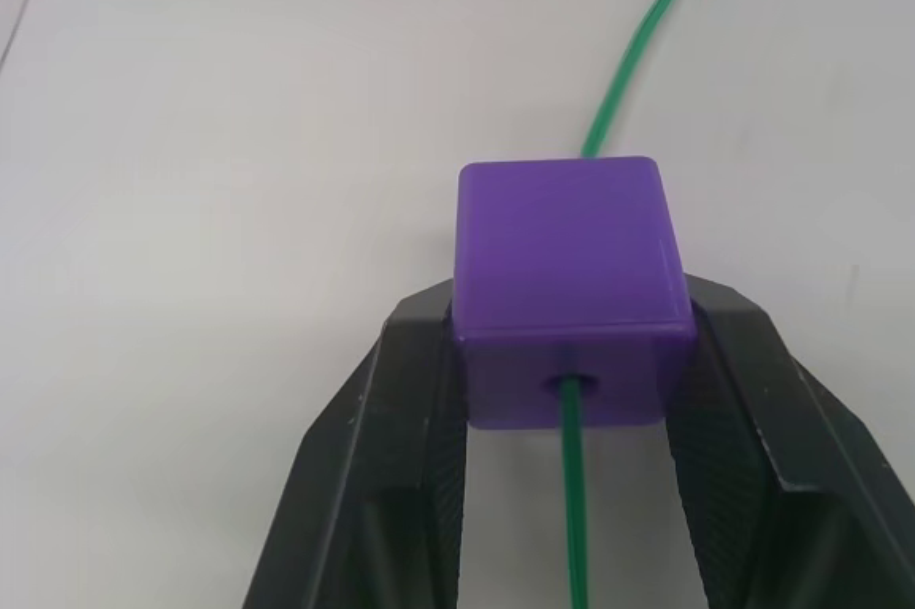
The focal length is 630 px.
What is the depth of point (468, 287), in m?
0.077
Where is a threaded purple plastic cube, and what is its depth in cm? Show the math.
Location: (571, 284)
Edges: (455, 297), (687, 288)
Apparent size = sqrt((687 - 455)^2 + (297 - 288)^2) = 232 px
Physical size: about 2.8 cm
Depth = focal length * physical size / apparent size = 630 * 2.8 / 232 = 7.6 cm
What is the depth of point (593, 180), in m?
0.087
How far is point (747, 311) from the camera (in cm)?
7.5
